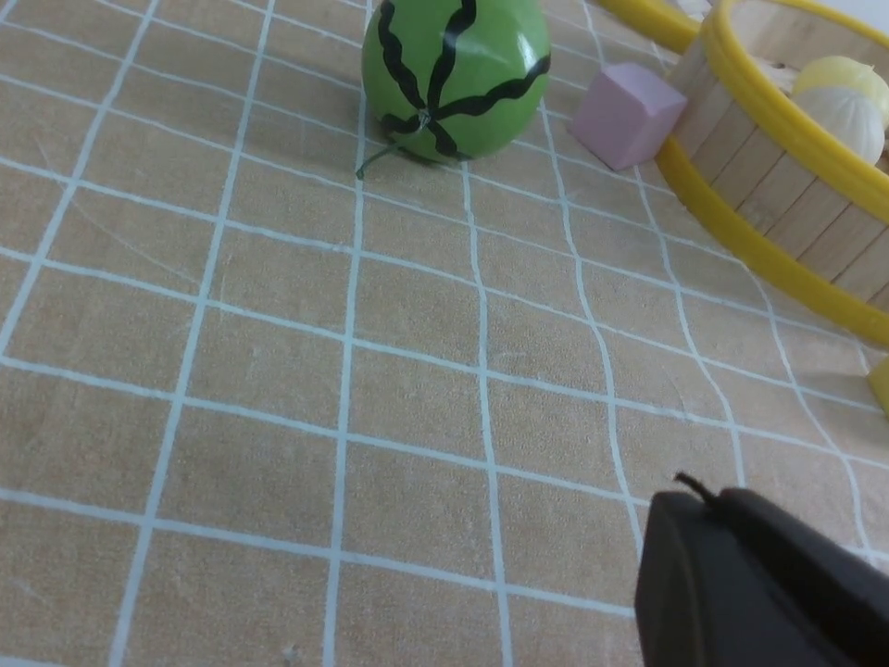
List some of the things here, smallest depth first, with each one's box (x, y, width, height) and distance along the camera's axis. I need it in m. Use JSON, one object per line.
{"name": "green toy watermelon", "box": [362, 0, 189, 163], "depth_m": 0.310}
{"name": "purple block", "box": [570, 63, 117, 107], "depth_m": 0.397}
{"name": "white egg", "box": [792, 86, 93, 78], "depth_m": 0.405}

